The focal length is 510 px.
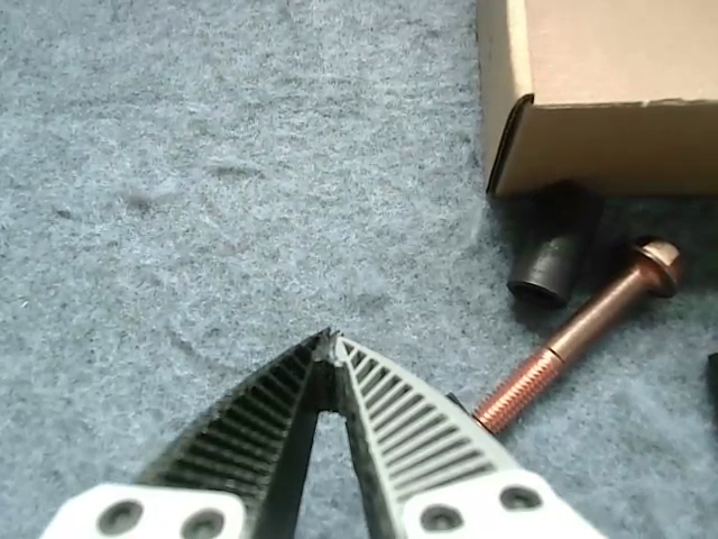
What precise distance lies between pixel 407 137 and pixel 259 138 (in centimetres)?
5.3

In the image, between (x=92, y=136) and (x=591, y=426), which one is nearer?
(x=591, y=426)

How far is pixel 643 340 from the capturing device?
0.149 m

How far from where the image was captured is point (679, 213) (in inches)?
6.25

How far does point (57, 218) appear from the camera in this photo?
18.2cm

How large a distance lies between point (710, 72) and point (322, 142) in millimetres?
114

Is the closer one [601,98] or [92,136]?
[601,98]

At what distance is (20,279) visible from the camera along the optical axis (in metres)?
0.176

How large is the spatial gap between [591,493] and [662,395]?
0.112 ft

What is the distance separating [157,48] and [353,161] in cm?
9.5

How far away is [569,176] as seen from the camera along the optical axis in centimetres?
15.3

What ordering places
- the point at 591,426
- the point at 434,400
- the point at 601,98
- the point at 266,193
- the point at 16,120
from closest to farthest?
1. the point at 434,400
2. the point at 601,98
3. the point at 591,426
4. the point at 266,193
5. the point at 16,120

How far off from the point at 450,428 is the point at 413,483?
0.015m

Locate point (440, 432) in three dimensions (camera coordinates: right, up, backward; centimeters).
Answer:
(1.5, -3.0, -9.3)

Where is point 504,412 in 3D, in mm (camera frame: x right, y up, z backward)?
(40, -40, -140)

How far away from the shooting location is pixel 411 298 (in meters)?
0.160

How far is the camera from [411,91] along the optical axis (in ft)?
0.600

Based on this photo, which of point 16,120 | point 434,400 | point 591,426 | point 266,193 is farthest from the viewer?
point 16,120

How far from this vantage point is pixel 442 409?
98 millimetres

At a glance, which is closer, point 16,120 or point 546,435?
point 546,435

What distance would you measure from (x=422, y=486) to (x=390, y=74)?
0.149 metres

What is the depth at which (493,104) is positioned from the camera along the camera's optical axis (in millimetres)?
151

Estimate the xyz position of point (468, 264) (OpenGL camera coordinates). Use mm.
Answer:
(35, 1, -161)
